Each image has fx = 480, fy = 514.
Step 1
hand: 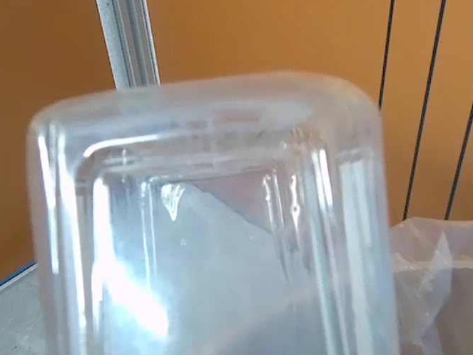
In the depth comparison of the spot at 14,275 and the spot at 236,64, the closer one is the spot at 236,64.
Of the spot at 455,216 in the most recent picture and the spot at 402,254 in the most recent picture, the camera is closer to the spot at 402,254 in the most recent picture.
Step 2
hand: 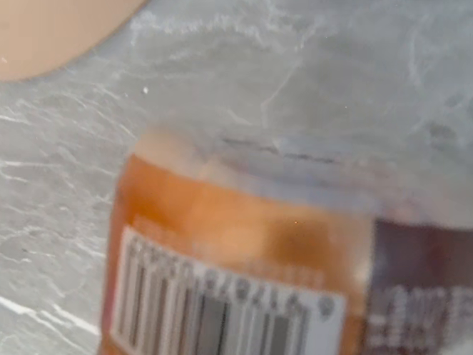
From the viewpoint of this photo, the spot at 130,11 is 17 centimetres away.
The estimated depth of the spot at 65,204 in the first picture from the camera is 7 centimetres.
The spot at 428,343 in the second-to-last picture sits 17 centimetres from the camera.
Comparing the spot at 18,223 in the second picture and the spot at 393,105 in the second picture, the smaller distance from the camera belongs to the spot at 393,105 in the second picture.
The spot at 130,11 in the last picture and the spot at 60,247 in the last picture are 8 centimetres apart.
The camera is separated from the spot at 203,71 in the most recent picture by 16 centimetres.
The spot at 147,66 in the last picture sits 17 centimetres from the camera.
